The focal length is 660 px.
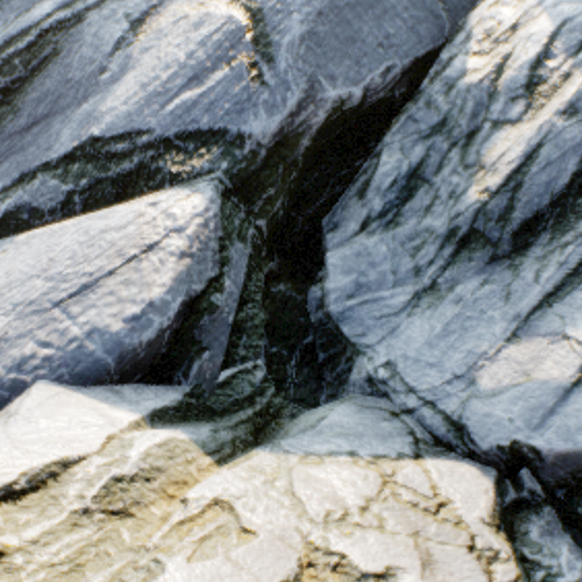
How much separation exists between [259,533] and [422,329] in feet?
9.36

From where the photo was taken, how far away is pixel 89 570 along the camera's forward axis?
344cm

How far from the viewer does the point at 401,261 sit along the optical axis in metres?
6.73

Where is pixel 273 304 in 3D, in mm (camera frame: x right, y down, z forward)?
(-229, 148, 7348)

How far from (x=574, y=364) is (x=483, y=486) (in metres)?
1.08

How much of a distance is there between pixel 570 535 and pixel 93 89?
6.96 metres

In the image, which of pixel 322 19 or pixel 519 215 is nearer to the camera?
pixel 519 215

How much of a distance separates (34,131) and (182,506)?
613 centimetres

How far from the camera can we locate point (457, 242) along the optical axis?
6356mm

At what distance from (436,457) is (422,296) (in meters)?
1.79

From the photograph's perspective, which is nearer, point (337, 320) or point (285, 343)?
point (337, 320)

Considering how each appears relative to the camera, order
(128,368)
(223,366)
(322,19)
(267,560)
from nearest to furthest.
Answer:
(267,560) < (128,368) < (223,366) < (322,19)

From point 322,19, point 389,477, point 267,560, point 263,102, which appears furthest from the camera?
point 322,19

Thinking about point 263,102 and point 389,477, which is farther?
point 263,102

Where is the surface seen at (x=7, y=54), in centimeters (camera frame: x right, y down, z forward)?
(-399, -331, 887)

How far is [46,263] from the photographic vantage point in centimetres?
601

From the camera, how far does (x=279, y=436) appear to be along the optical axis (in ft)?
18.6

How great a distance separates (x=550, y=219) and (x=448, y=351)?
1.42 metres

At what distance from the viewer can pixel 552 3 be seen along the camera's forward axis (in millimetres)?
7105

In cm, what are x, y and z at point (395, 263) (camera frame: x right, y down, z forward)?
(100, -28, 675)

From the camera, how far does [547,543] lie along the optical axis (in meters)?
4.67

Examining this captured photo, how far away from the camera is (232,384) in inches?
229

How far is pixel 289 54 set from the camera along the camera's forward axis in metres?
6.63
